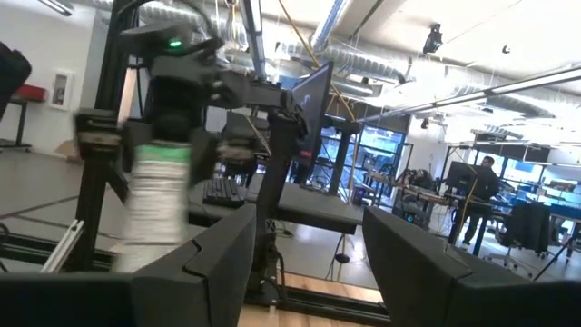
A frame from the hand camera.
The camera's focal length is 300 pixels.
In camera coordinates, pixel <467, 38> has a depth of 3.607 m.
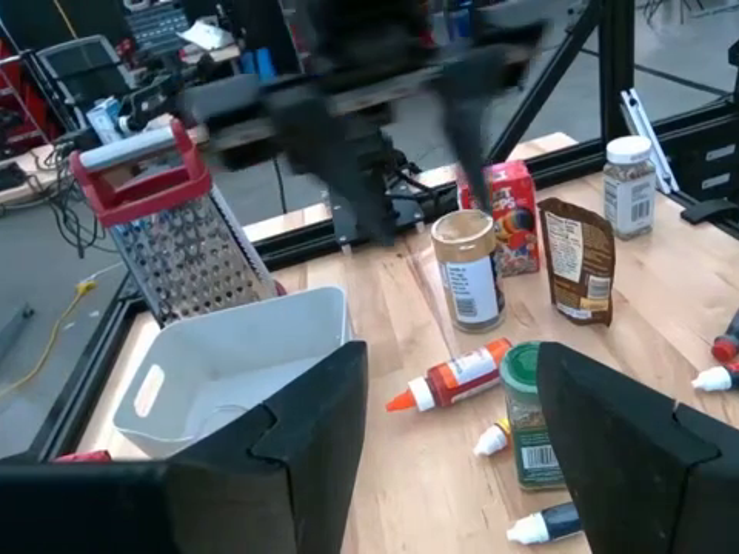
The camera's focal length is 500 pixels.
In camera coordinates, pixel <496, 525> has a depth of 0.333 m.
